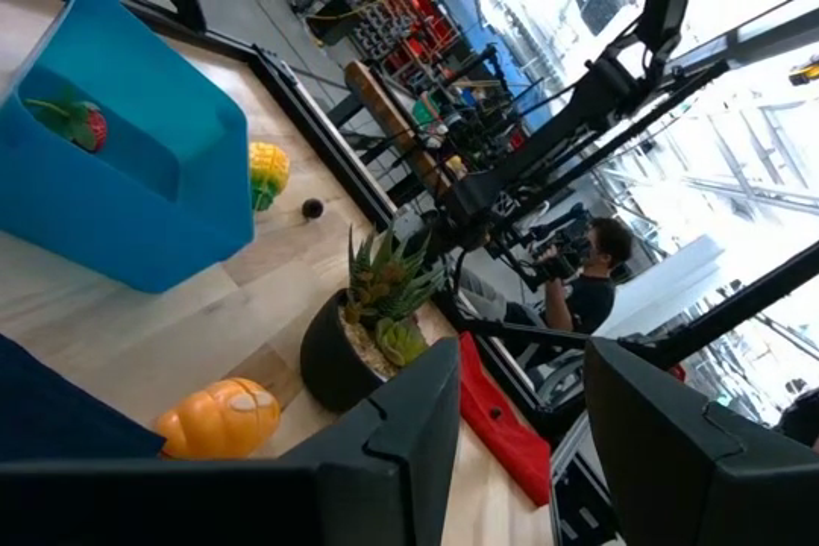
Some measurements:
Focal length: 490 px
Report the distance the dark blue cloth at pixel (55,422) lies ahead of the fingertips along the gripper's heading. (in centimetres) Just the number. 7.4
Before approaching the dark blue cloth at pixel (55,422), how far must I move horizontally and vertically to be lined up (centimetres)? left by 19.1, then down by 7.1
